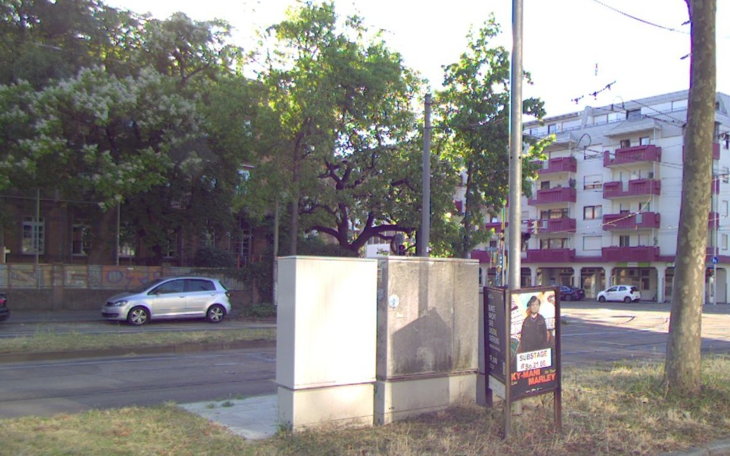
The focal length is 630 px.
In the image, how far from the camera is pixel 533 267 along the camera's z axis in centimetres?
6264

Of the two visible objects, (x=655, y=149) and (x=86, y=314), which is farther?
(x=655, y=149)

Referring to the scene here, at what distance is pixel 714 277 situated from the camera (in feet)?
172

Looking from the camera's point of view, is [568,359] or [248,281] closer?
[568,359]

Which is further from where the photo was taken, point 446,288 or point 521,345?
point 446,288

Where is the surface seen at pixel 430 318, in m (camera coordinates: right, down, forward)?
(0.64, 0.84, 5.95)

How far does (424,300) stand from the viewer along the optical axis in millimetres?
5976

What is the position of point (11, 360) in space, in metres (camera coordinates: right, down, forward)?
(-5.97, 2.18, 11.09)

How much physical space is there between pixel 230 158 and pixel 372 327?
30.9 meters

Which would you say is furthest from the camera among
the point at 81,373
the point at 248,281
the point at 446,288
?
the point at 248,281

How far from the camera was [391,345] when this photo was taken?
577 cm

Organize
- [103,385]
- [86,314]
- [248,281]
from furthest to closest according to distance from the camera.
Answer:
[248,281] > [86,314] > [103,385]

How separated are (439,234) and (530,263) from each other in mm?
32586

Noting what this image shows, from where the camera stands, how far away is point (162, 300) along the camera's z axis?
70.0 ft

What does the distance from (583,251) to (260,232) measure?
29623 millimetres

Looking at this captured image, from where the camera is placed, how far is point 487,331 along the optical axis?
5.57m

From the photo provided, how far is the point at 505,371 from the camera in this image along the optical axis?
4.98 m

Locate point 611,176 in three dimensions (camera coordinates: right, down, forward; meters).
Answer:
(22.58, -4.57, 56.46)

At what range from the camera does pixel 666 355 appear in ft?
22.1

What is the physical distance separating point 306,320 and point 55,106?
20786mm

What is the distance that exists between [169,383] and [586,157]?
55.5 metres

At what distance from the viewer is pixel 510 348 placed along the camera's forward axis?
5.06 m

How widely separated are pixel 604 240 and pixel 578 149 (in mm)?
8870
